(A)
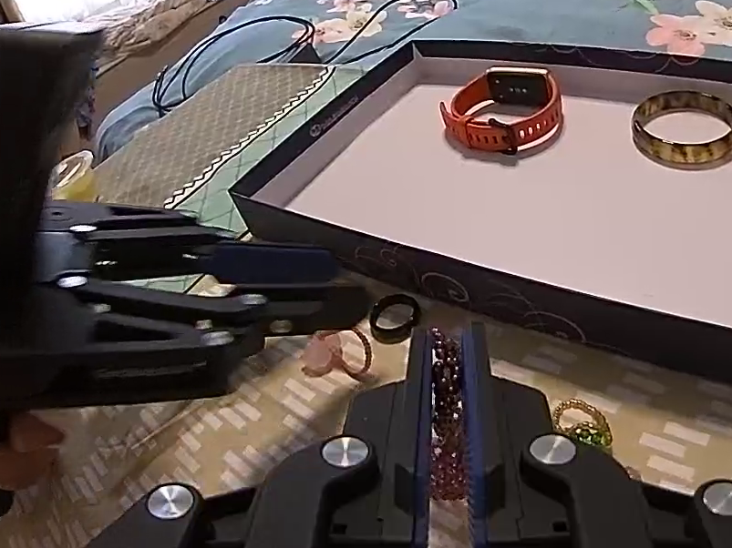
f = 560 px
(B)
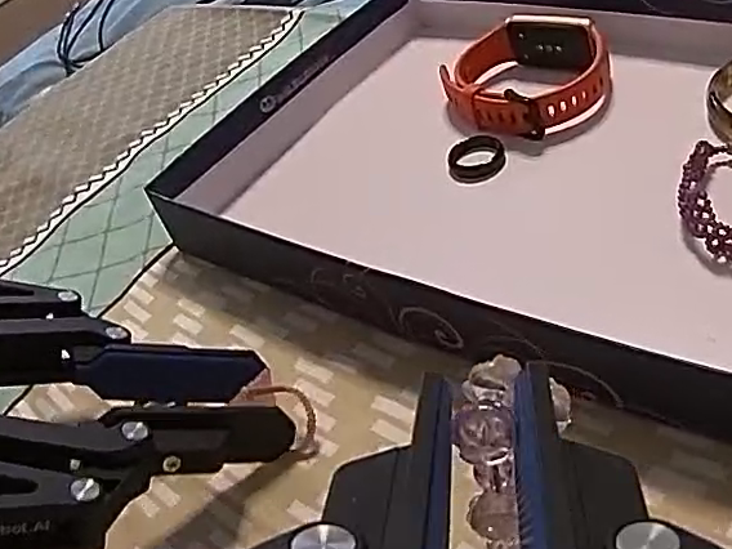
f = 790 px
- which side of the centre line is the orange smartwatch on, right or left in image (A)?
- right
